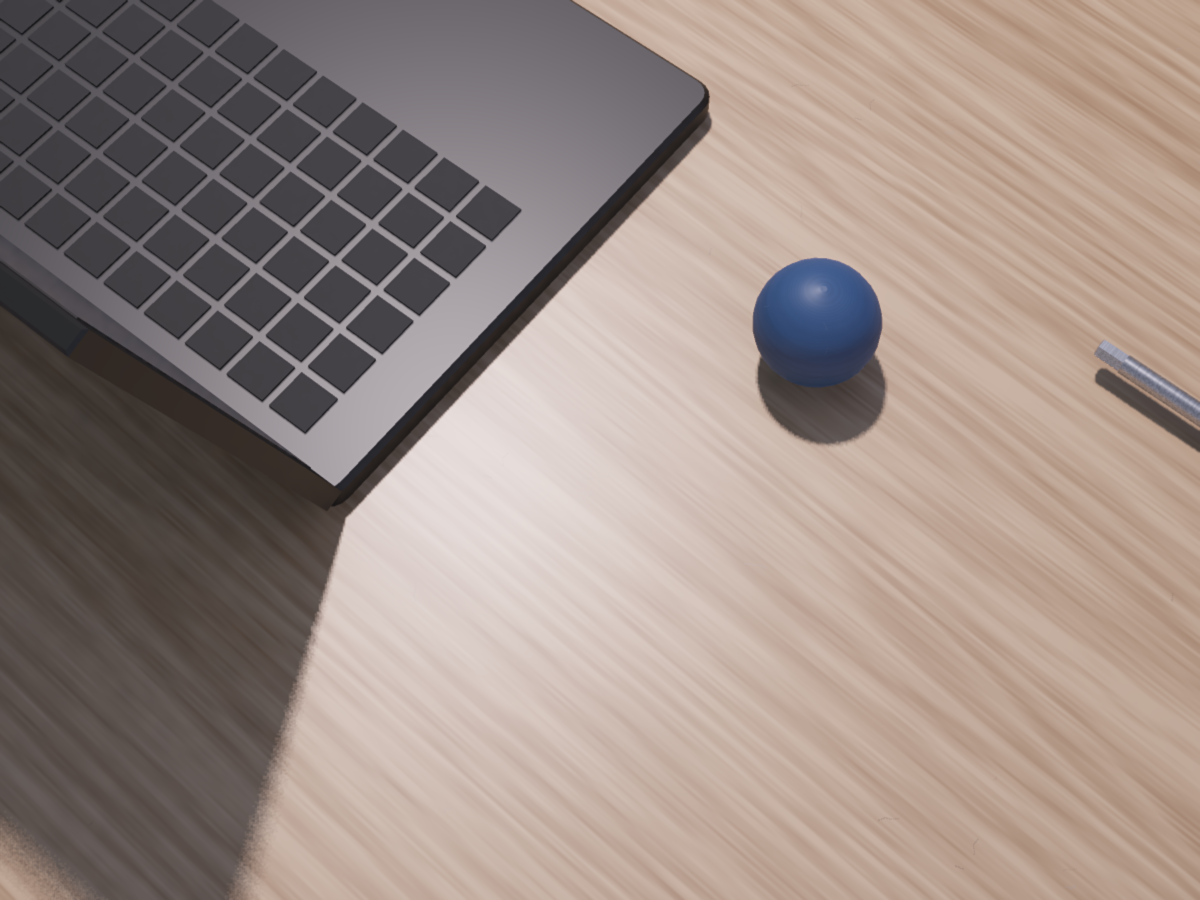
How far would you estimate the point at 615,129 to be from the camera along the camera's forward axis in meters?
0.70

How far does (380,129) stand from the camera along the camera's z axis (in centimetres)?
70.3

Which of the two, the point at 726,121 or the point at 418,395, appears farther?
the point at 726,121

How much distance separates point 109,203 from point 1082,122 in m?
0.35

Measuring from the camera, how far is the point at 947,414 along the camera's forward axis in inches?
26.27

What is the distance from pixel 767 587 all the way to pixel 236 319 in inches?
7.83

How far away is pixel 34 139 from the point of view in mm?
701

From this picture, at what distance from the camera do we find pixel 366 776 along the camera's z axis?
2.000ft

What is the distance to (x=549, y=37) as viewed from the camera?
72.3cm

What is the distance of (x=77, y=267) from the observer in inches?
26.69

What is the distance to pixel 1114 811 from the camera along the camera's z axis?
23.84 inches

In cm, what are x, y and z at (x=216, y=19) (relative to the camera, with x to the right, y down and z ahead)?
(-14.0, -15.7, 72.5)

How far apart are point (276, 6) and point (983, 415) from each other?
296 millimetres

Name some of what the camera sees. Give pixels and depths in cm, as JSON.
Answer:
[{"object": "ball", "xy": [817, 322], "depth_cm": 63.7}]

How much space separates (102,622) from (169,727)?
43mm

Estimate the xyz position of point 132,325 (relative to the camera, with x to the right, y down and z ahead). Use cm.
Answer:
(-15.7, -4.2, 66.8)

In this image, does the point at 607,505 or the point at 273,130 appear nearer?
the point at 607,505

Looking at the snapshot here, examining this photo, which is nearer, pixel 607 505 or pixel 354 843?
pixel 354 843
